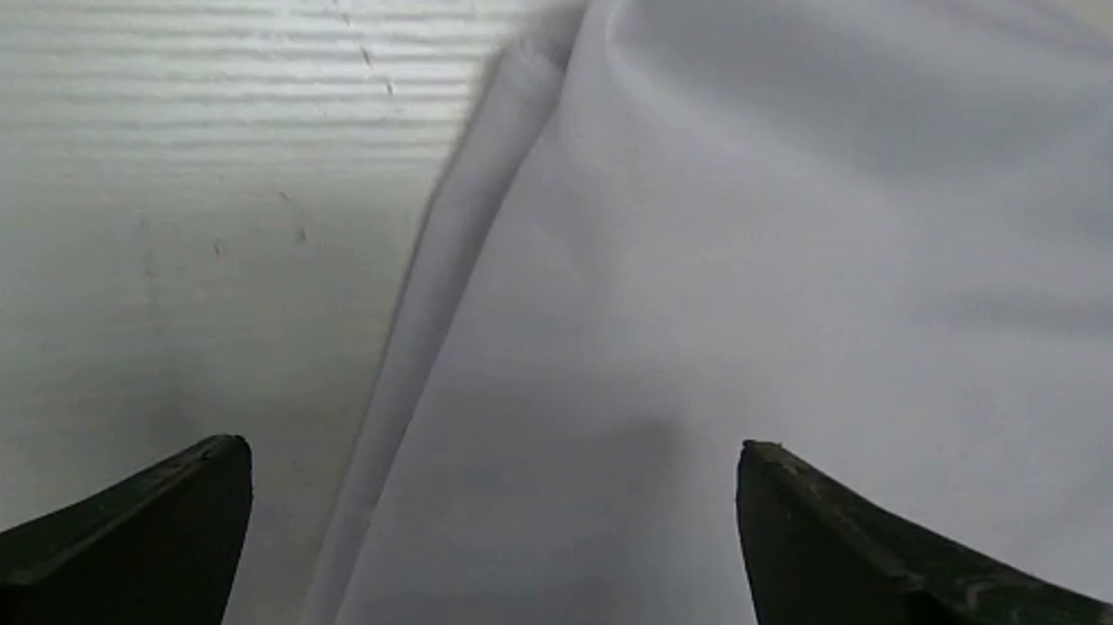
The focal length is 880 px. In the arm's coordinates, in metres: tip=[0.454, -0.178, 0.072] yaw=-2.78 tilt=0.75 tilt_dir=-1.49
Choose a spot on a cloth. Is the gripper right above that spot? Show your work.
Cloth: pixel (846, 206)
Where the gripper would land: (438, 393)
Error right in the picture: about 0.101 m
Error up in the picture: about 0.043 m
Picture right, in the arm's axes = (cos(yaw), sin(yaw)) = (cos(-2.78), sin(-2.78)) = (-0.935, -0.354)
Picture up, in the arm's axes = (-sin(yaw), cos(yaw)) = (0.354, -0.935)
Move = error right * picture right + error up * picture up = 0.101 * (-0.935, -0.354) + 0.043 * (0.354, -0.935) = (-0.079, -0.076) m
Target = tip + move = (0.454, -0.178) + (-0.079, -0.076) = (0.375, -0.254) m
Distance to move = sqrt((-0.079)^2 + (-0.076)^2) = 0.110 m
Lined up (within 0.02 m)? 0.110 >= 0.02, so no
